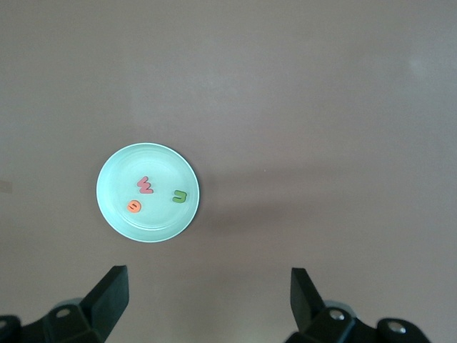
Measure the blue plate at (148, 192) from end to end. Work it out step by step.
True span ≈ 19.7 cm
Edges: (96, 192), (198, 192)
Span in pixels = 198 - 96 = 102 px
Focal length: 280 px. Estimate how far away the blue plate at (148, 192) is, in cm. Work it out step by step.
Depth = focal length * true span / span in pixels = 280 * 19.7 / 102 = 54.1 cm
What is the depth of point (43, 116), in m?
0.532
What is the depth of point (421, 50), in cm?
52.0
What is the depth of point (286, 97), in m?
0.532
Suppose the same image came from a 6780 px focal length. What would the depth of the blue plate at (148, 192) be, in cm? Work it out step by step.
Depth = focal length * true span / span in pixels = 6780 * 19.7 / 102 = 1309.5 cm
